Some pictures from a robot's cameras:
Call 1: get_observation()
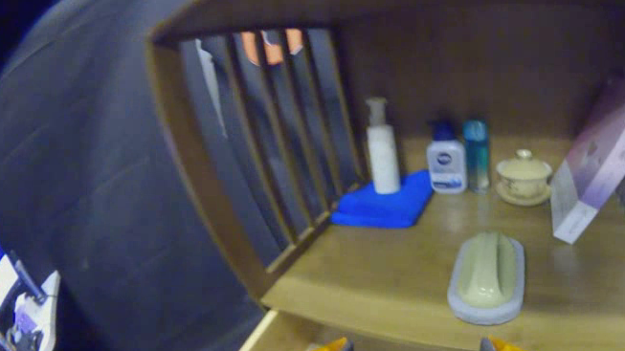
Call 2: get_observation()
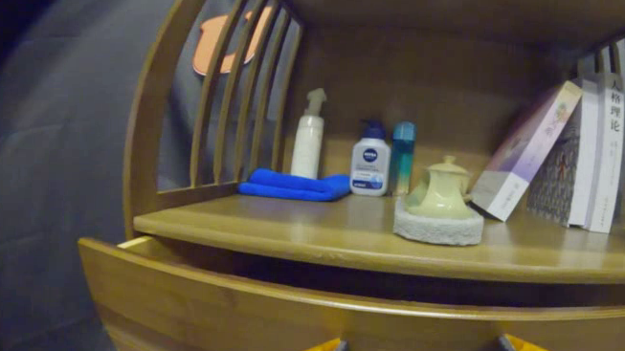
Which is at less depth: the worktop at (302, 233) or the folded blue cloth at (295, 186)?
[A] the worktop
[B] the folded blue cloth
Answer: [A] the worktop
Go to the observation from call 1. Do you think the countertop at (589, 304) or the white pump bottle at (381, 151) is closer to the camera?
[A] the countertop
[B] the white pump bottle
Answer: [A] the countertop
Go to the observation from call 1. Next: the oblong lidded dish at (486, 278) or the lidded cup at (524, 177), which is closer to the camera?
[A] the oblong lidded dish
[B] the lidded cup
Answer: [A] the oblong lidded dish
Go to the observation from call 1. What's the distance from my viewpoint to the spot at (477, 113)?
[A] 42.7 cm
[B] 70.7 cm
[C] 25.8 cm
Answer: [A] 42.7 cm
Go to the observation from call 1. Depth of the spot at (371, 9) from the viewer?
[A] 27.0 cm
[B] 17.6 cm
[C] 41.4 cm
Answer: [C] 41.4 cm
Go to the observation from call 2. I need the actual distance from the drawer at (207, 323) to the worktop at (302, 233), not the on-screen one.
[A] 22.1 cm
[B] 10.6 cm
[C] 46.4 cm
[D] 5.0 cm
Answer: [B] 10.6 cm
